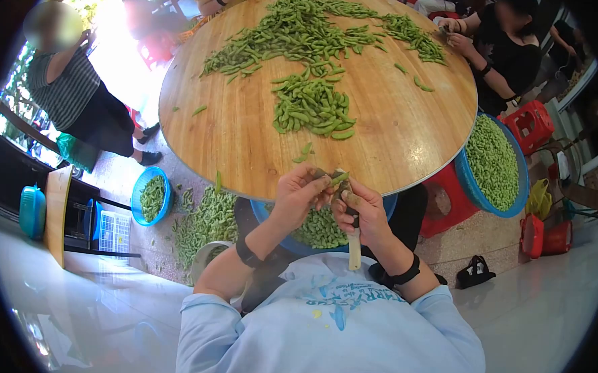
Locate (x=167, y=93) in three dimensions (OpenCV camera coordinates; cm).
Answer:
(-45.8, -31.9, 55.3)

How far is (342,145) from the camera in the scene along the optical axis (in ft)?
1.39

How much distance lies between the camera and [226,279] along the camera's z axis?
32.5 cm

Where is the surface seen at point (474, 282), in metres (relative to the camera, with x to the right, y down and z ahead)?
(1.057, 0.588, 0.800)

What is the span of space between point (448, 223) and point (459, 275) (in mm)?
456

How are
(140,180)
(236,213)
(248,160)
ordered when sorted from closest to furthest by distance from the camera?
1. (248,160)
2. (236,213)
3. (140,180)

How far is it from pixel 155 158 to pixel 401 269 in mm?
1743

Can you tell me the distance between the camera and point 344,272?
389 mm

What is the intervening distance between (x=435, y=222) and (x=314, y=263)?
0.72 metres

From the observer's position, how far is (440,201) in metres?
1.08

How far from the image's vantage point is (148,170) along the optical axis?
1.26 meters

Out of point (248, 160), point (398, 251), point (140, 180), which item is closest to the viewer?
point (398, 251)

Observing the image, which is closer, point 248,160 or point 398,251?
point 398,251

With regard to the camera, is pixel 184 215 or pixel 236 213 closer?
pixel 236 213

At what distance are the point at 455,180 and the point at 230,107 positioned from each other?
2.661ft

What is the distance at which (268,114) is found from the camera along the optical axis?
0.47 m

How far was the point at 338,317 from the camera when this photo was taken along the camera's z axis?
228mm

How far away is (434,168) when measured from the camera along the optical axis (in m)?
0.39

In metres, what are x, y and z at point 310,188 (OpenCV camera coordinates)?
(0.018, 0.002, 0.319)

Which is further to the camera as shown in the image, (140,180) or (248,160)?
(140,180)

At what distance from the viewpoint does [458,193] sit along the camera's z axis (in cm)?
62.8

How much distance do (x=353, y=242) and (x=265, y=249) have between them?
15.2cm

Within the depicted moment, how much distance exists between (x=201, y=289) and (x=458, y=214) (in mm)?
921
